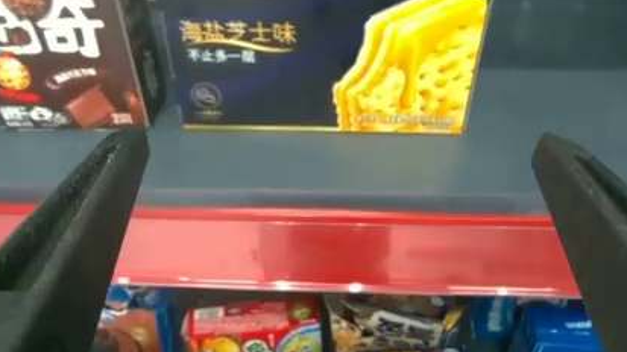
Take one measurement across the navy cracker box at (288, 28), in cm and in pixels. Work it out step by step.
Physical size: about 15.7 cm
Edges: (164, 28), (485, 28)
Size in the image = 485 - 164 = 321 px
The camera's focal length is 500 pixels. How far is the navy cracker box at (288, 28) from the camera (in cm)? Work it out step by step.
Depth = focal length * physical size / size in the image = 500 * 15.7 / 321 = 24.5 cm
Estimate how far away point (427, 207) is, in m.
0.237
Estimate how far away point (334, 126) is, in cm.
27.8
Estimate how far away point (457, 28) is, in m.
0.237
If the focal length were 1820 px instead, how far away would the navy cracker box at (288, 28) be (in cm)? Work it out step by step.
Depth = focal length * physical size / size in the image = 1820 * 15.7 / 321 = 89.0 cm
